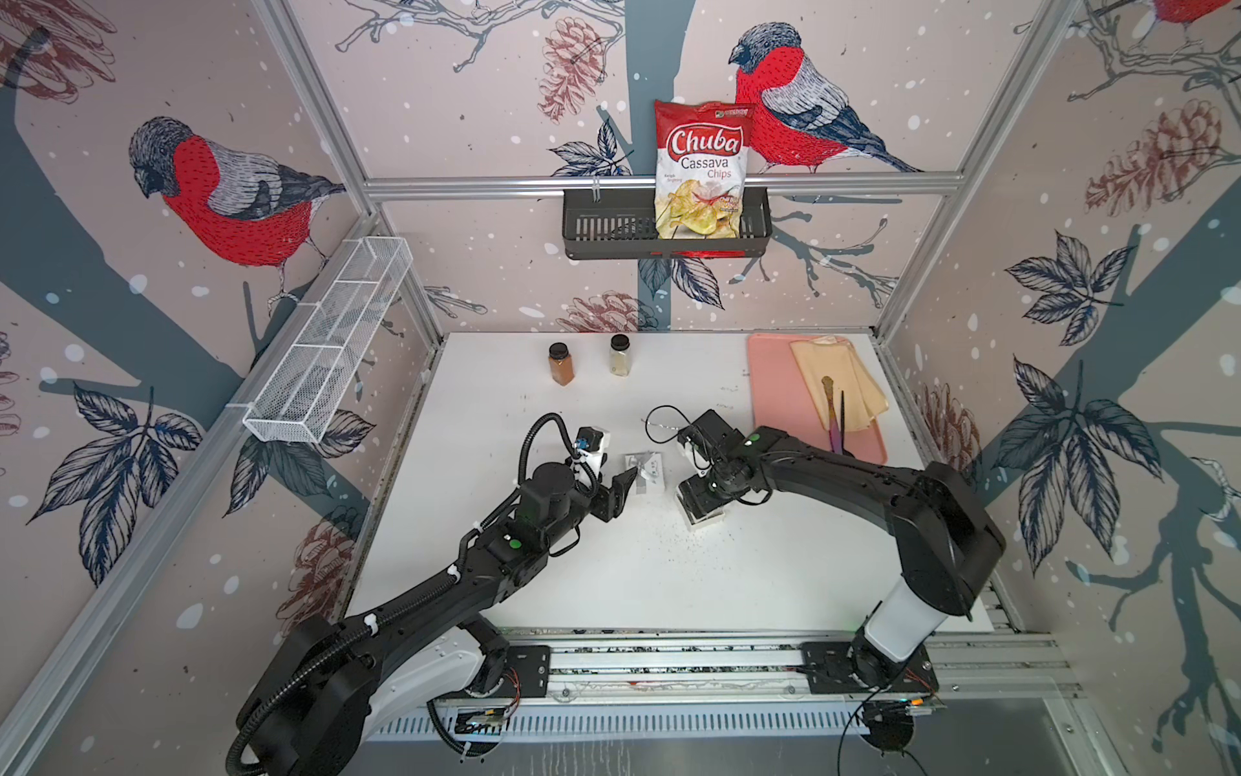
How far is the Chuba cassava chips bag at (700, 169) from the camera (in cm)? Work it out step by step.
Real size ≈ 16.2 cm
Opposite edges: (656, 169), (744, 169)
Size in the image = 744 - 656 = 88 px
Focal length ≈ 470 px
Depth = focal length * real size / size in the image = 470 * 16.2 / 88 = 86.5 cm
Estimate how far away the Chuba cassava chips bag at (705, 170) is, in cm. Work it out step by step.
Real size ≈ 24.1 cm
Opposite edges: (705, 101), (705, 238)
Size in the image = 238 - 101 = 137 px
Depth = focal length * real size / size in the image = 470 * 24.1 / 137 = 82.7 cm
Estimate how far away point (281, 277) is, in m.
0.761
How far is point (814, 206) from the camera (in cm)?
100.5
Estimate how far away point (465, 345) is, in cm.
123.1
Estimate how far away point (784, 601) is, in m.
0.821
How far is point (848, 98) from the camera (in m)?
0.851
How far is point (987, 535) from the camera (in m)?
0.485
